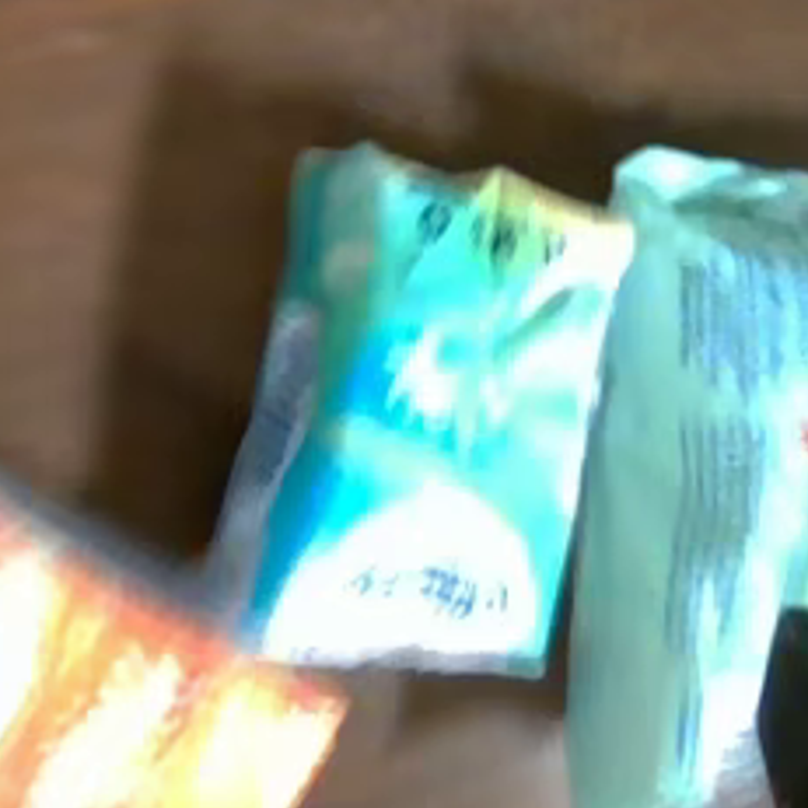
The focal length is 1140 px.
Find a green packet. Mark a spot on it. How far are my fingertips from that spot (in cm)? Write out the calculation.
Where the fingertips would meet: pixel (303, 680), depth ≈ 9.5 cm
Green packet: pixel (781, 379), depth ≈ 17.5 cm
Ahead = object depth − fingertip depth = 17.5 − 9.5 = 8.0 cm
Right of the fingertips ≈ 7.3 cm
Down from the fingertips ≈ -1.8 cm
Distance = √(ahead² + right² + down²) = √(8.0² + 7.3² + (-1.8)²) = 11.0 cm
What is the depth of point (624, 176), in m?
0.178
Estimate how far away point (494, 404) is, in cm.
16.2
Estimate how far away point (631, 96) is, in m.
0.202
